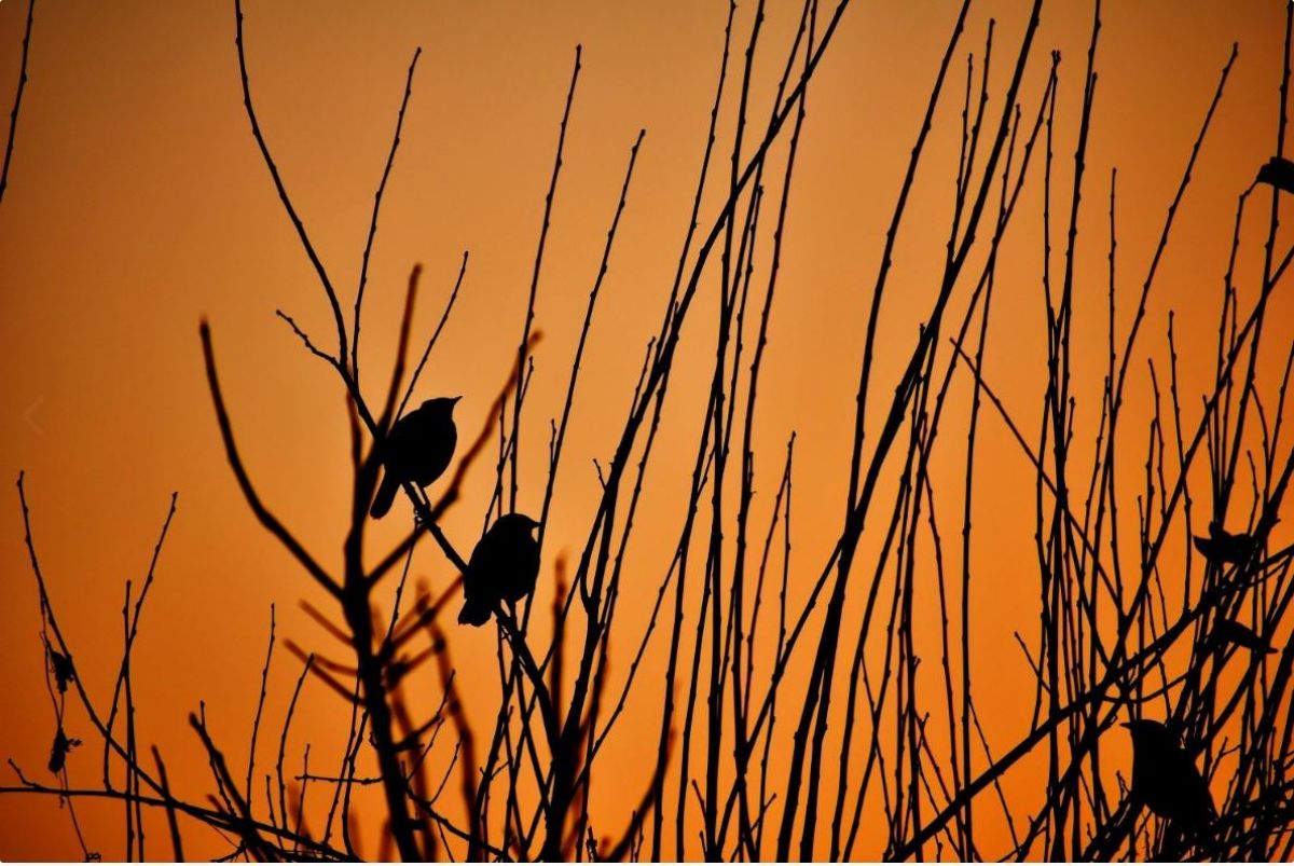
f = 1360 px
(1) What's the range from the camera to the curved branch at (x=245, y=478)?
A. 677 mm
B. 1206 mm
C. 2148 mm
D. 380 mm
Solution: B
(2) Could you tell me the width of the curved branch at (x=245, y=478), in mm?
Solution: 12 mm.
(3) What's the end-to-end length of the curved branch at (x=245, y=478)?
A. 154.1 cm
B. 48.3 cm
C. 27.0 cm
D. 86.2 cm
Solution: C
